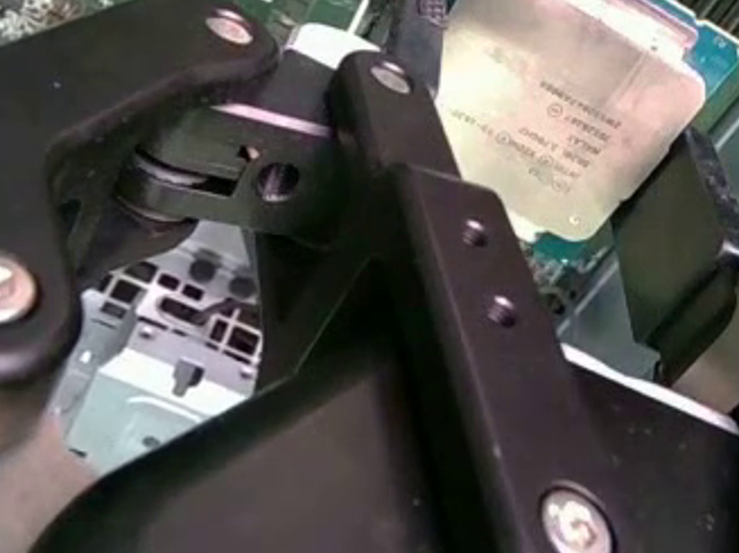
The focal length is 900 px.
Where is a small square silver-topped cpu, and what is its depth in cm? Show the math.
Pixel: (566, 84)
Opposite edges: (447, 28), (661, 158)
Size in pixels = sqrt((661 - 447)**2 + (158 - 28)**2) = 250 px
True size ~ 4.3 cm
Distance from the camera = focal length * true size / size in pixels = 900 * 4.3 / 250 = 15.5 cm
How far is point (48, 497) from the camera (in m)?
0.06
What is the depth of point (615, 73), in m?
0.14
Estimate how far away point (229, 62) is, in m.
0.10
